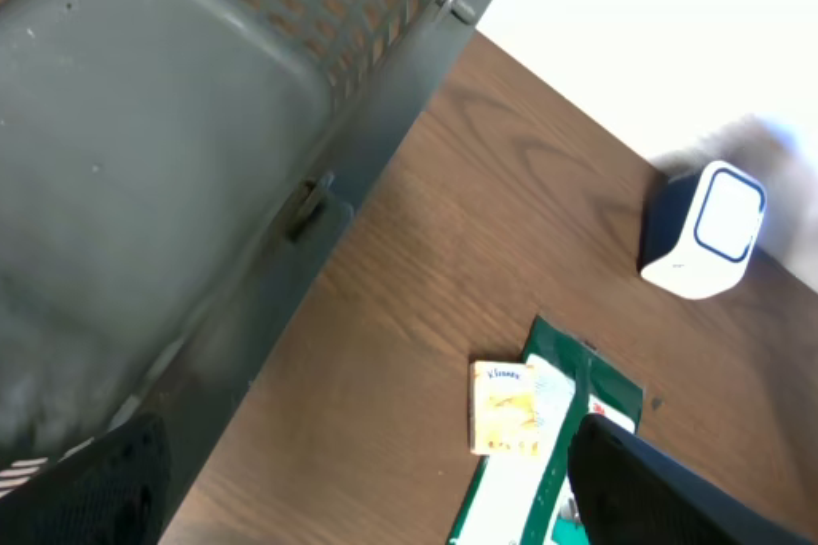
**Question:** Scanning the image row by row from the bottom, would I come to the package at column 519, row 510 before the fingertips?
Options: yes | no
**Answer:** yes

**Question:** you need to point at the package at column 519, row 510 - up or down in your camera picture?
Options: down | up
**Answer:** down

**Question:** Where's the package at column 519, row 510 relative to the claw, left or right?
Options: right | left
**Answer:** right

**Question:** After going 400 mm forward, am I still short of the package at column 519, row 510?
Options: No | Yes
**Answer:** No

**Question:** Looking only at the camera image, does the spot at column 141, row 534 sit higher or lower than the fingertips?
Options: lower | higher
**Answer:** lower

